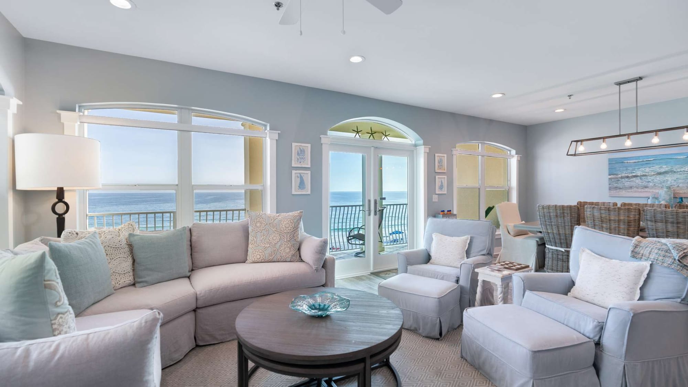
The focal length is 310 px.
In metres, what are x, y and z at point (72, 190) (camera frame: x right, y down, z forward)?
(-2.54, -0.03, 2.93)

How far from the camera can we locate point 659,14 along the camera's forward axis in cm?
240

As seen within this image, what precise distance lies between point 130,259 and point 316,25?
2384mm

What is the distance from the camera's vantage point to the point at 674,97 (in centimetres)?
454

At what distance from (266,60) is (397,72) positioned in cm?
147

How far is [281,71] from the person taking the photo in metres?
3.59

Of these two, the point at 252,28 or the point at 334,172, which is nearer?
the point at 252,28

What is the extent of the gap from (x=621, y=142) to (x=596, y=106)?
0.78 meters

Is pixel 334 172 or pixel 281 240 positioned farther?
pixel 334 172

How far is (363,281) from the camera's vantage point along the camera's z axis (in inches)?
168

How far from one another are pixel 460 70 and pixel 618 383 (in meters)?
3.07

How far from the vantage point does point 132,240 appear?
2.46 meters

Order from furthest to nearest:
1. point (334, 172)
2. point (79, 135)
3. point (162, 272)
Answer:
1. point (334, 172)
2. point (79, 135)
3. point (162, 272)

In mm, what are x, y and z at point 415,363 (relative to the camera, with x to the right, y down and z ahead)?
(518, 1230, 2256)

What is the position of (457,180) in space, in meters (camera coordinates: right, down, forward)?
(2.09, -0.25, 5.75)

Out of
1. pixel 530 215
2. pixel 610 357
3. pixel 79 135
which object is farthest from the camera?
pixel 530 215

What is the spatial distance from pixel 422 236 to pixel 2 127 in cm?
496

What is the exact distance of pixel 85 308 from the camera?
192cm

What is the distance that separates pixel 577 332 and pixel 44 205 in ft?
14.0

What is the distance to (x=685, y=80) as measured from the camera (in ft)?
12.6

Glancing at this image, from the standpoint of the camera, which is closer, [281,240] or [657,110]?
[281,240]

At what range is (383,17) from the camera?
247 centimetres

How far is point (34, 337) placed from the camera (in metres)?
1.07
